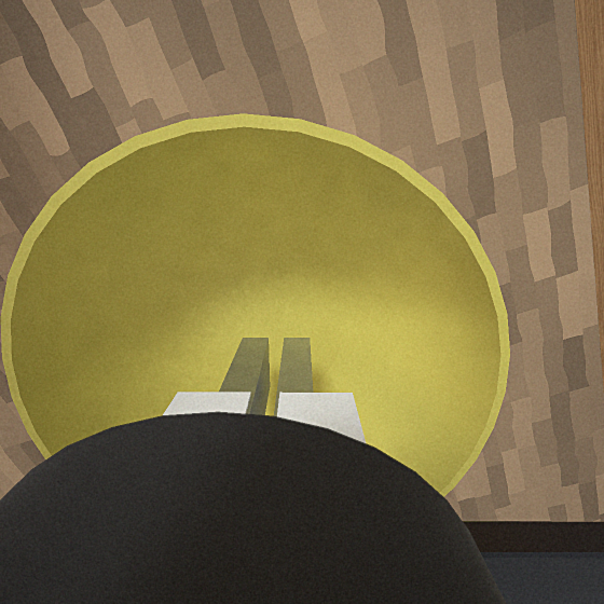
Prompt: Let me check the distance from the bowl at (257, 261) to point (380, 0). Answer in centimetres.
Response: 10.7

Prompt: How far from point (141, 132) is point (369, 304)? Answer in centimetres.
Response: 12.0

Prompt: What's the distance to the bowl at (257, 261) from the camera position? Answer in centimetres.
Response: 13.8

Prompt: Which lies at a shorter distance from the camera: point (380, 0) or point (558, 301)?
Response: point (380, 0)

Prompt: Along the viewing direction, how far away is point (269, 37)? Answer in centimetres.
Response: 11.6

